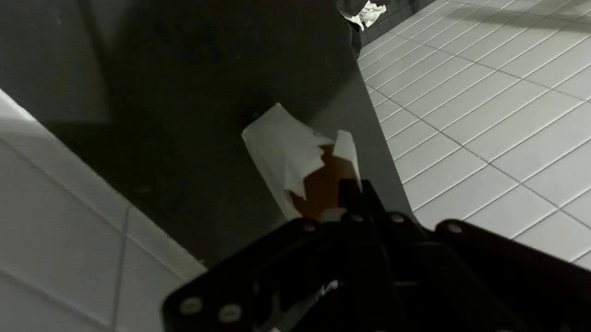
Q1. What distance is point (322, 92) from the camera at?
[A] 10.1 in
[B] 4.8 in
[C] 2.2 in
[D] 1.1 in
A1. [A]

Q2. What's the distance from my viewpoint to point (539, 190)?
[A] 16.2 in
[B] 33.7 in
[C] 23.4 in
A2. [C]

Q3. What's the range from the camera to point (130, 236)?
[A] 4.3 in
[B] 44.6 in
[C] 9.4 in
[D] 20.5 in
A3. [C]

Q4. Say the depth of point (243, 178).
[A] 24.1 in
[B] 11.0 in
A4. [B]

Q5. quick q: point (484, 68) farther from cam than point (471, 222)?
[A] Yes
[B] No
A5. [A]

Q6. Give me the range from the camera to point (26, 67).
[A] 7.7 in
[B] 13.8 in
A6. [A]

Q7. Between point (243, 178) and point (484, 68), what's the distance?
[A] 58.1 in
[B] 33.0 in
[C] 102.0 in
A7. [B]

